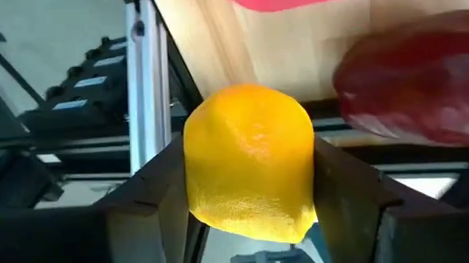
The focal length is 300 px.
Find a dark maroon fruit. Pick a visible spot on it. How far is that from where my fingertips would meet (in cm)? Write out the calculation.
Where the fingertips would meet: pixel (259, 151), depth ≈ 10.9 cm
Dark maroon fruit: pixel (429, 77), depth ≈ 13.7 cm
Forward = object depth - fingertip depth = 13.7 - 10.9 = 2.8 cm
Right of the fingertips ≈ 8.2 cm
Down from the fingertips ≈ -2.9 cm
Straight-line distance = √(forward² + right² + down²) = √(2.8² + 8.2² + (-2.9)²) = 9.1 cm
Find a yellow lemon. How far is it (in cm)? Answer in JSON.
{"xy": [246, 159], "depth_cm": 8.6}
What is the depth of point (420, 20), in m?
0.164
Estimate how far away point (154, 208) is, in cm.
6.0
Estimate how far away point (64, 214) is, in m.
0.036
